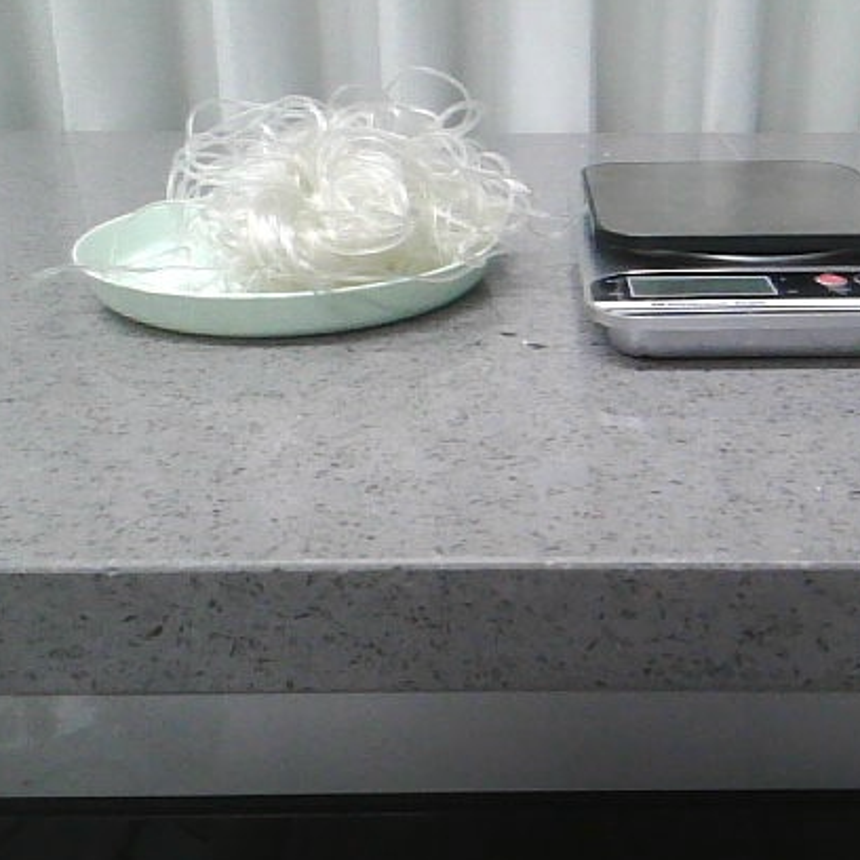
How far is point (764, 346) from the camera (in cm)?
37.0
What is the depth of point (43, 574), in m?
0.259
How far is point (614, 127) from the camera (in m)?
0.914
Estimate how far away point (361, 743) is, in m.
0.300
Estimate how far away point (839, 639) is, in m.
0.266
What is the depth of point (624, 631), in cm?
26.5
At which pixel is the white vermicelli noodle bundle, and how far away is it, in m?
(388, 180), 0.396 m
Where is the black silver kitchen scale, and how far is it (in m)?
(686, 260), 0.422 m
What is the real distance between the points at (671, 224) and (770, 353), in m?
0.540
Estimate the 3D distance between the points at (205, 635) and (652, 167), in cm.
73.7
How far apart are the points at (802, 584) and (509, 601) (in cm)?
7.3
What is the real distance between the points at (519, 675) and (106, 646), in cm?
10.6
